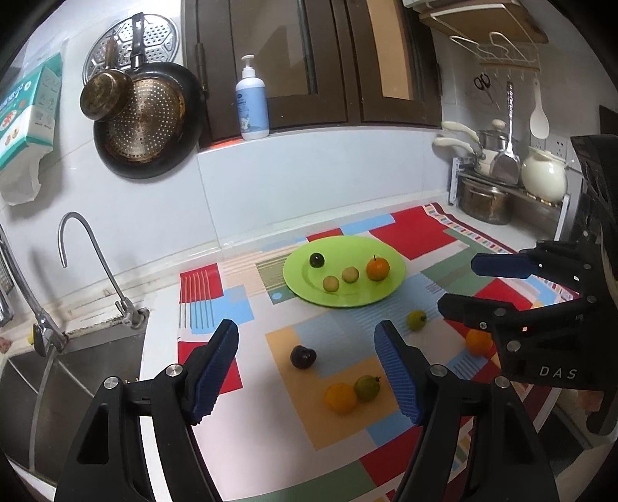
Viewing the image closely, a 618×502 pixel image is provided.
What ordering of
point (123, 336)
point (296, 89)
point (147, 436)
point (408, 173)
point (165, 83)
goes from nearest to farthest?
1. point (147, 436)
2. point (165, 83)
3. point (123, 336)
4. point (296, 89)
5. point (408, 173)

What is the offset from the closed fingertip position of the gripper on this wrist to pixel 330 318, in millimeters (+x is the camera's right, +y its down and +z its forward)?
(35, 47, 208)

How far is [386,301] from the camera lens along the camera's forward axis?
35.3 cm

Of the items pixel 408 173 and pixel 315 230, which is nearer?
pixel 315 230

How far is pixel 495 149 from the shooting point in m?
0.460

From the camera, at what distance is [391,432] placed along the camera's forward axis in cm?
18.4

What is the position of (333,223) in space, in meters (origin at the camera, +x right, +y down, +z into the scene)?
(0.064, -0.091, 0.547)

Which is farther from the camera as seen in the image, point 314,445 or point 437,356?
point 437,356

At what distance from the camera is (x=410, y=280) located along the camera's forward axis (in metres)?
0.387

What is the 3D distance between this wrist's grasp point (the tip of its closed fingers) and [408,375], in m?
0.070

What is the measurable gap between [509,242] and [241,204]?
26.27 inches

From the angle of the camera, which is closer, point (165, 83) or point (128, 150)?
point (165, 83)

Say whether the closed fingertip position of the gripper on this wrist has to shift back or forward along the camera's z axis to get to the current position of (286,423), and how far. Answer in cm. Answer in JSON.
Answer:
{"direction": "forward", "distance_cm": 7.8}

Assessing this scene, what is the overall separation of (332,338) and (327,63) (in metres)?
0.595

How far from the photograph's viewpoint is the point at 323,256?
470 millimetres

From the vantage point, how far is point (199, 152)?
1.260 feet

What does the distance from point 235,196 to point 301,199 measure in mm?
144

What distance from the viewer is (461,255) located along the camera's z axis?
1.409 ft

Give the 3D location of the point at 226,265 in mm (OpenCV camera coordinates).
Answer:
(-163, 7, 470)

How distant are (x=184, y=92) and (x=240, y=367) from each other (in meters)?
0.433

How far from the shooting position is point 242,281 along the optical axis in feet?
1.442

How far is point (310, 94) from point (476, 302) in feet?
1.809

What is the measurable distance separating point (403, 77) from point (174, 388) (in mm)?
819

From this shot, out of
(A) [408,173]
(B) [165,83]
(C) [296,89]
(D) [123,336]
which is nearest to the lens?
(B) [165,83]

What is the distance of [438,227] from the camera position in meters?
0.544

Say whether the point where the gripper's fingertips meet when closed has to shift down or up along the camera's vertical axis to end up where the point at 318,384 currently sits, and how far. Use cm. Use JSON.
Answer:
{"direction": "down", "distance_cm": 10.7}

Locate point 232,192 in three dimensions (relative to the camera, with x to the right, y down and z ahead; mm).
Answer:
(-147, -138, 441)
